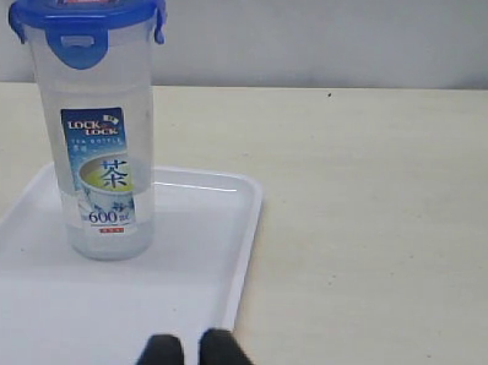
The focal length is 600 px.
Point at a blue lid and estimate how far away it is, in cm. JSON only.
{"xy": [65, 7], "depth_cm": 32.9}
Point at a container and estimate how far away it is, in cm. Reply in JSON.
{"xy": [90, 30], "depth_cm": 32.2}
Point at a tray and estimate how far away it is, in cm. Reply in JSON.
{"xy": [33, 323], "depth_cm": 39.8}
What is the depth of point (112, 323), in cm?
39.7
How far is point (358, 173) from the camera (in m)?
0.553
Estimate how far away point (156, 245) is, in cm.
46.6
